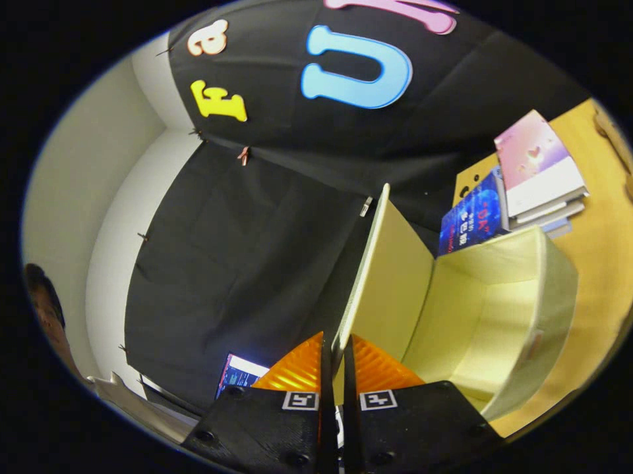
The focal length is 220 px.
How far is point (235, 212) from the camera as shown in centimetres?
113.3

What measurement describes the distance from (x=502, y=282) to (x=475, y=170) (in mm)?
494

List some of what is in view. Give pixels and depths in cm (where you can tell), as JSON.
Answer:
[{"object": "lit screen", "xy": [239, 373], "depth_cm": 67.9}, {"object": "wooden bench", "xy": [603, 249]}, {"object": "storage box", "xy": [505, 316], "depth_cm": 24.2}, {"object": "person", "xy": [46, 309]}]

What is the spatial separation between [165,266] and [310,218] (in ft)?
2.921

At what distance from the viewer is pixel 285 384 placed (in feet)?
0.246

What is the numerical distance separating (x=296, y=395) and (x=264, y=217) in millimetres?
1100

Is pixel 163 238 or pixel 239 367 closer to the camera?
pixel 239 367

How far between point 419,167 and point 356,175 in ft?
1.105

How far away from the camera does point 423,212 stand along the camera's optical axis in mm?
993

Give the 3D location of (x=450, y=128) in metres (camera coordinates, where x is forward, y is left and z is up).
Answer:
(0.514, -0.414, 0.411)

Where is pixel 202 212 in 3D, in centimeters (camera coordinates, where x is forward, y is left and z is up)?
(114.1, 67.0, 16.6)

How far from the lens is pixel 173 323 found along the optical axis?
34.79 inches

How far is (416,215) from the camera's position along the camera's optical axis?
1012mm

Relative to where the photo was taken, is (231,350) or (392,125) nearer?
(392,125)

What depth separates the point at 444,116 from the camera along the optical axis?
47.2 cm

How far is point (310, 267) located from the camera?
3.292 feet

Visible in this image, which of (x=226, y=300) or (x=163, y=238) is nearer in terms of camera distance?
(x=226, y=300)

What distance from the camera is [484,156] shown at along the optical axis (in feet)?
1.775
